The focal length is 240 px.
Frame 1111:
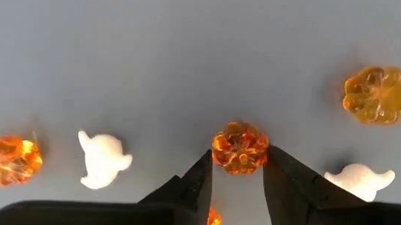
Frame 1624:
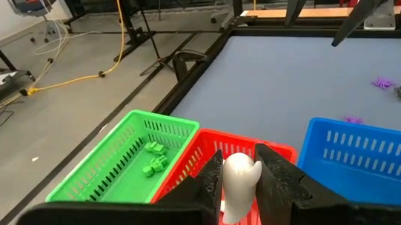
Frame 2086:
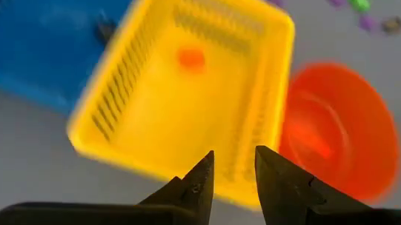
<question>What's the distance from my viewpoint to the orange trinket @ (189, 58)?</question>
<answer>20.1 centimeters</answer>
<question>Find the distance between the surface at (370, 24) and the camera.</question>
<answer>32.0 centimeters</answer>
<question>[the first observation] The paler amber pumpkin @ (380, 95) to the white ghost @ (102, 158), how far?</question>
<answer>11.3 centimeters</answer>
